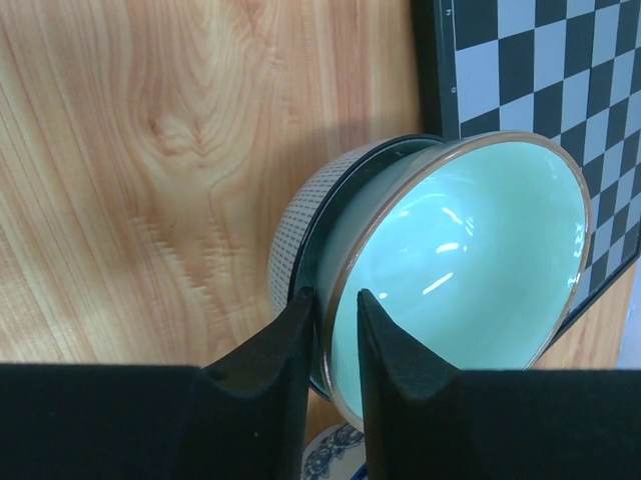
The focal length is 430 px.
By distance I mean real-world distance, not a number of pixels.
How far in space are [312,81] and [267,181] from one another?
4.8 cm

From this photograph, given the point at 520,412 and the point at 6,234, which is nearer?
the point at 520,412

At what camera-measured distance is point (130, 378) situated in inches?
1.37

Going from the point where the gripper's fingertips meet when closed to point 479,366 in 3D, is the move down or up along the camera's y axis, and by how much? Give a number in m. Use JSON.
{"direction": "down", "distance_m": 0.036}

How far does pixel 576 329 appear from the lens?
0.46m

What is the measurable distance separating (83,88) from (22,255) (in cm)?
5.8

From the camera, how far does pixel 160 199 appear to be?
16.5 cm

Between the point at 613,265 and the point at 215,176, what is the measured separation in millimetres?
419

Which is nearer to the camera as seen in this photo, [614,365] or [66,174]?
[66,174]

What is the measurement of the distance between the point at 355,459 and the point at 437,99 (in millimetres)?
178

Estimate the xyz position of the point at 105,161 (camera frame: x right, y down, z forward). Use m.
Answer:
(-0.074, -0.027, 0.151)

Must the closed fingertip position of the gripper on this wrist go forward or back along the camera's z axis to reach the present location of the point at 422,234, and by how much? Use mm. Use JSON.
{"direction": "forward", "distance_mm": 42}

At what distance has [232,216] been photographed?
18.4cm

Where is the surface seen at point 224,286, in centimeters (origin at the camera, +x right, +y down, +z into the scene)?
(-4.2, 2.0, 19.1)

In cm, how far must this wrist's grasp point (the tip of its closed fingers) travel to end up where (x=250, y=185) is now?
6.6

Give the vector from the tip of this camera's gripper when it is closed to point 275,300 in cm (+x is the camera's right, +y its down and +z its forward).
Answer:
(-2.2, 0.3, 1.7)

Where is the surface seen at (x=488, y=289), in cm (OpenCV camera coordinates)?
(7.8, 2.3, 19.7)

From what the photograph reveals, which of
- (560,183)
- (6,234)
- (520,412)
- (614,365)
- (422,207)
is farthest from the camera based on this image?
(614,365)

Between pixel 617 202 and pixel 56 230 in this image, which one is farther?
pixel 617 202

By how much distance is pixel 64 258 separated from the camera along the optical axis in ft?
0.50

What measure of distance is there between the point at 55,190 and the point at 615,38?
0.36 metres

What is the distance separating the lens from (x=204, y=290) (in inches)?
7.30

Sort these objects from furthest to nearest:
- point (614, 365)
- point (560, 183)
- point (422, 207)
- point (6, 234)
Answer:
point (614, 365) > point (422, 207) > point (560, 183) > point (6, 234)

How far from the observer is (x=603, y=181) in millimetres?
350

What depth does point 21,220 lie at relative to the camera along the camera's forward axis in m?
0.14

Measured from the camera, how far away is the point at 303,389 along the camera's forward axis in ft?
0.35
